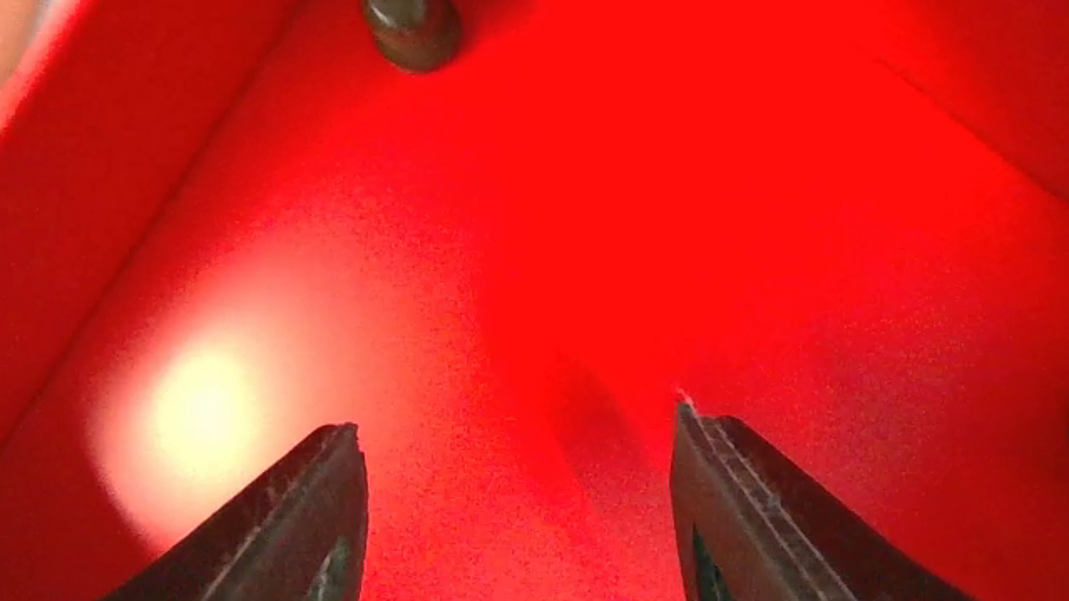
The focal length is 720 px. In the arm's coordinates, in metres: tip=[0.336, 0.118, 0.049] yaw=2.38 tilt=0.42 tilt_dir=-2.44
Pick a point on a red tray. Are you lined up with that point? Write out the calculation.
Red tray: pixel (795, 176)
Spot straight below the gripper: (528, 384)
Gap right in the picture: about 0.050 m
Gap up in the picture: about 0.038 m
Picture right, in the arm's axes = (cos(yaw), sin(yaw)) = (cos(2.38), sin(2.38)) = (-0.724, 0.690)
Picture up, in the arm's axes = (-sin(yaw), cos(yaw)) = (-0.690, -0.724)
Move = gap right * picture right + gap up * picture up = 0.050 * (-0.724, 0.690) + 0.038 * (-0.690, -0.724) = (-0.062, 0.007) m
Goal = tip + move = (0.336, 0.118) + (-0.062, 0.007) = (0.274, 0.125) m
Length of the move = sqrt((-0.062)^2 + 0.007^2) = 0.062 m
Lined up (within 0.02 m)? 0.062 >= 0.02, so no
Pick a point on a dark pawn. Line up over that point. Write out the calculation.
Dark pawn: pixel (410, 15)
Spot straight below the gripper: (528, 384)
Gap right in the picture: about -0.018 m
Gap up in the picture: about 0.062 m
Picture right, in the arm's axes = (cos(yaw), sin(yaw)) = (cos(2.38), sin(2.38)) = (-0.724, 0.690)
Picture up, in the arm's axes = (-sin(yaw), cos(yaw)) = (-0.690, -0.724)
Move = gap right * picture right + gap up * picture up = -0.018 * (-0.724, 0.690) + 0.062 * (-0.690, -0.724) = (-0.030, -0.057) m
Goal = tip + move = (0.336, 0.118) + (-0.030, -0.057) = (0.306, 0.061) m
Length of the move = sqrt((-0.030)^2 + (-0.057)^2) = 0.064 m
Lined up to begin with (within 0.02 m)? 0.064 >= 0.02, so no
